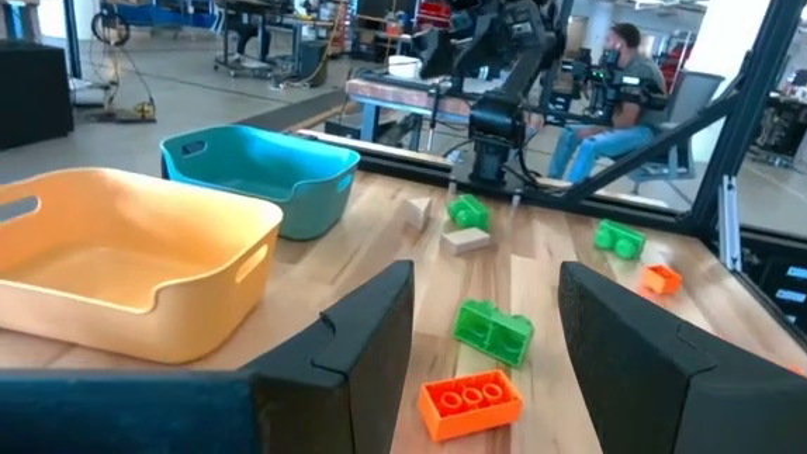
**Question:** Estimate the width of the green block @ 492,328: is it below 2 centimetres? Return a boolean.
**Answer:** False

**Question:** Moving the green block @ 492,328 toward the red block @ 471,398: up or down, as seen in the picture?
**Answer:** Down

